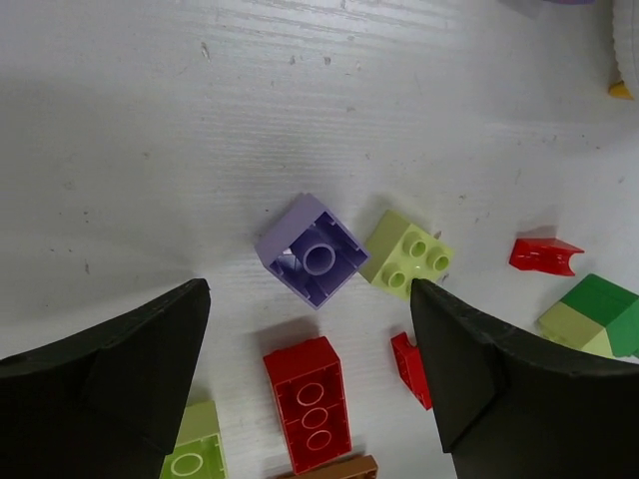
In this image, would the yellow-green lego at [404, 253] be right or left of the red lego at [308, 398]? Right
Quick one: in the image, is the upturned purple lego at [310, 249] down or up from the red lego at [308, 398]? Up
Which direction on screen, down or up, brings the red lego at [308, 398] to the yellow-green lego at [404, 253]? Up
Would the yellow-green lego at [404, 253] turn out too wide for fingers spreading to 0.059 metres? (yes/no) No
